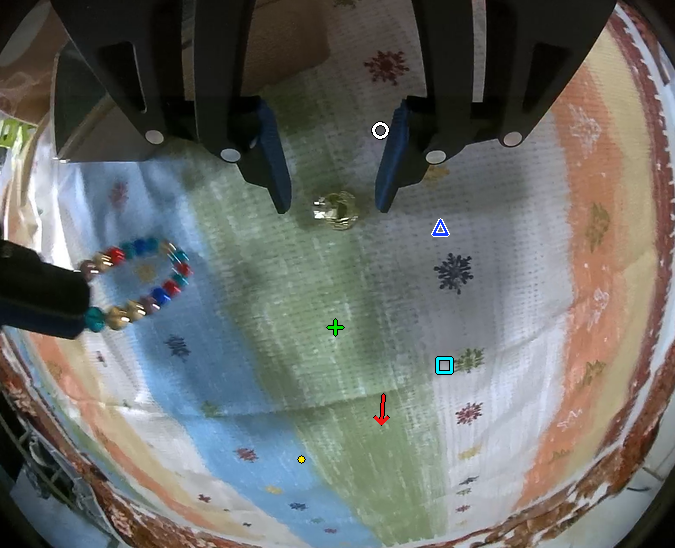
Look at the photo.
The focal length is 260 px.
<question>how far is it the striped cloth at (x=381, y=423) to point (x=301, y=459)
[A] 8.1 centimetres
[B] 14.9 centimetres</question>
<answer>A</answer>
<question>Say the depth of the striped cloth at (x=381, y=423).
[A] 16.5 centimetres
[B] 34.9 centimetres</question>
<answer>A</answer>
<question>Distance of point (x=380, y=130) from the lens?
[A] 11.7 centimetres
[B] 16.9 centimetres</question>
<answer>A</answer>
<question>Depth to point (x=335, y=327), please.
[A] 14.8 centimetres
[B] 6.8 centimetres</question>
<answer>A</answer>
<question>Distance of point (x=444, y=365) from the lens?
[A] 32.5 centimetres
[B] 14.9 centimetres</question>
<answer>B</answer>
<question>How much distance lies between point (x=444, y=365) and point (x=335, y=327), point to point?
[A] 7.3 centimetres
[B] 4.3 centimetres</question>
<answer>A</answer>
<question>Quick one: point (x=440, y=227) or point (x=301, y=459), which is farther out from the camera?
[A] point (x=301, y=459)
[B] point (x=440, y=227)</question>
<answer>A</answer>
